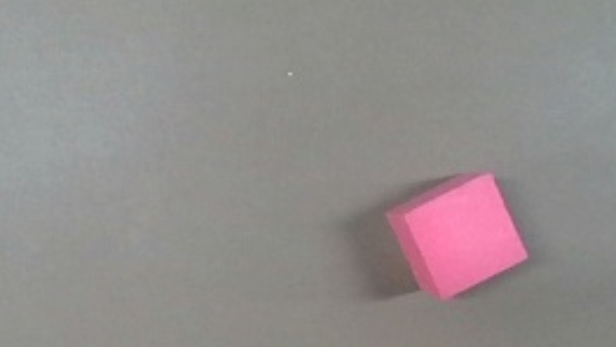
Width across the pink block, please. 0.066 meters.
